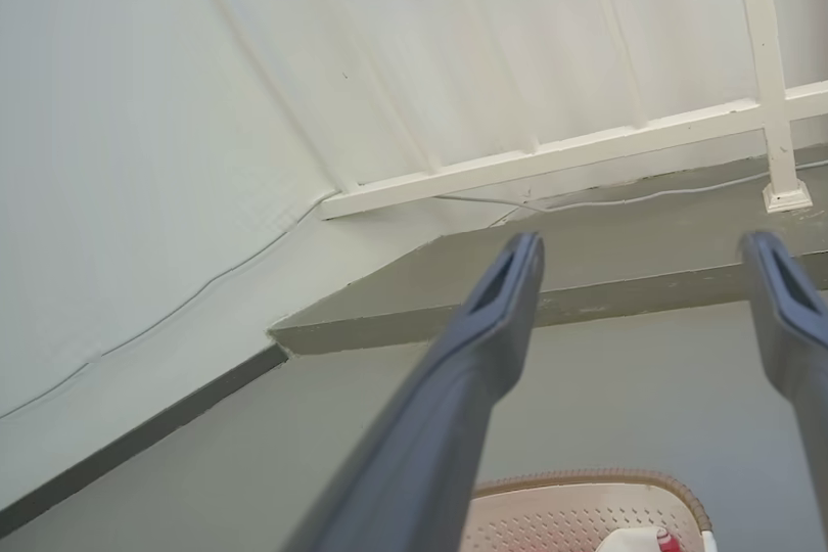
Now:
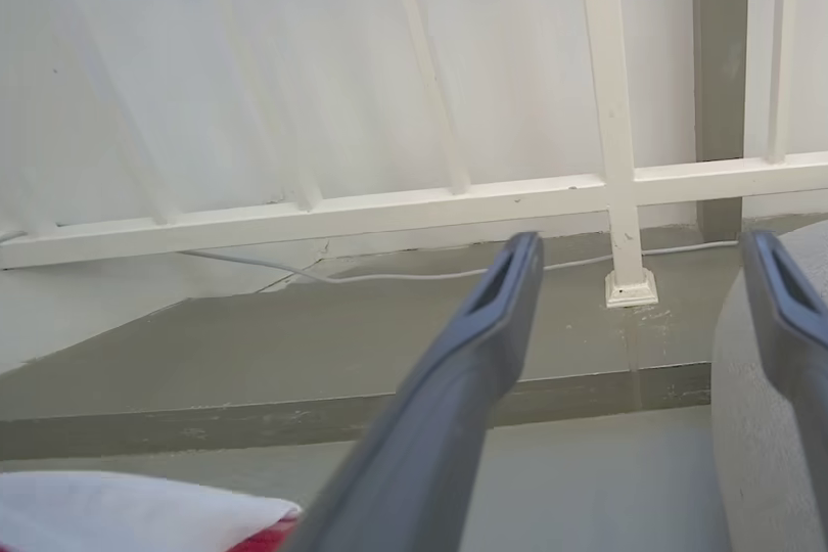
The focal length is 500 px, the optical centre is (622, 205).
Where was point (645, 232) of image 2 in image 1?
[796, 149]
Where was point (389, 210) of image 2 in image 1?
[590, 146]
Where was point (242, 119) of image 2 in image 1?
[461, 95]
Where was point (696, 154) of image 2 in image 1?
out of view
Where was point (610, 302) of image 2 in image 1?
[770, 208]
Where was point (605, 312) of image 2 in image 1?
[767, 216]
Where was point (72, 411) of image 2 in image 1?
[388, 310]
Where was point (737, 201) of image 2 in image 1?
out of view
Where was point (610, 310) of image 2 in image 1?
[771, 214]
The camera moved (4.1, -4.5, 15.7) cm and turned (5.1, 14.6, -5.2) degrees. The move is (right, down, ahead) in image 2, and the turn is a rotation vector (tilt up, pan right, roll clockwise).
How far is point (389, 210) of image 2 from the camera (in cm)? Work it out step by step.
In image 1: (590, 146)
Lens distortion: small
Without the rotation = (590, 146) rotated by (-5.1, -14.6, 5.2) degrees = (462, 180)
Parallax in x = 462 - 389 = 73 px
Pixels from centre = 462 - 622 = -160 px
Depth = (focal length * move right - pixels from centre * move ahead) / parallax = (500 * 4.1 - (-160) * 15.7) / 73 = (2050 - (-2512)) / 73 = 4562 / 73 = 62.5 cm
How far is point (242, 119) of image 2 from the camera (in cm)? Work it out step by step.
In image 1: (461, 95)
Lens distortion: too large to triangulate
Estimated depth ~ 81.0 cm
